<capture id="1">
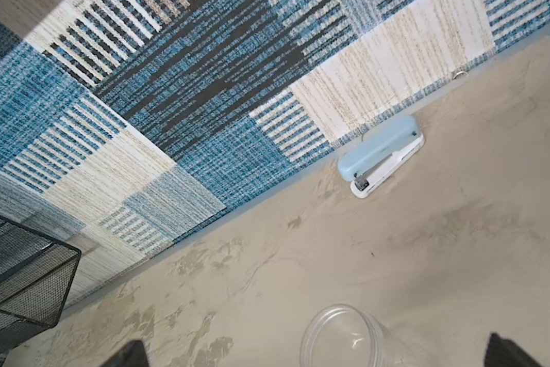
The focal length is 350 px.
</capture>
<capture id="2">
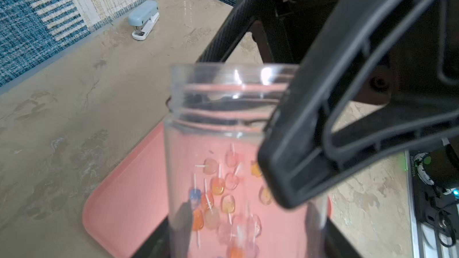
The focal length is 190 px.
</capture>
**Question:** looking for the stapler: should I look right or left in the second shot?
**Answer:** left

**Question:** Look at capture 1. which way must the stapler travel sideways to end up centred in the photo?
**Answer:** left

